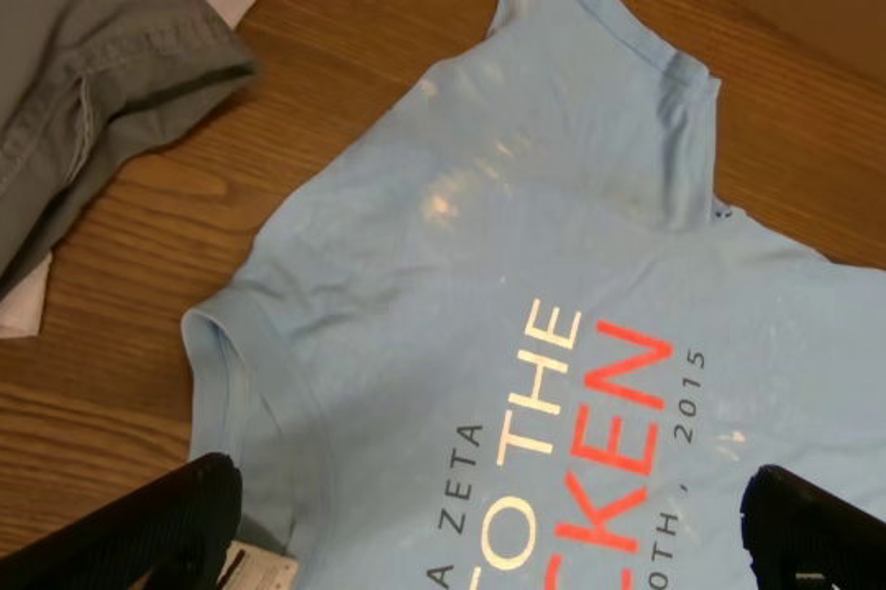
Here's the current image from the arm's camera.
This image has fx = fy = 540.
TCP aim correction toward the grey garment seen at (105,72): 15.7 centimetres left, 6.0 centimetres up
the grey garment seen at (105,72) ahead of fingertips along the approach axis: 16.0 centimetres
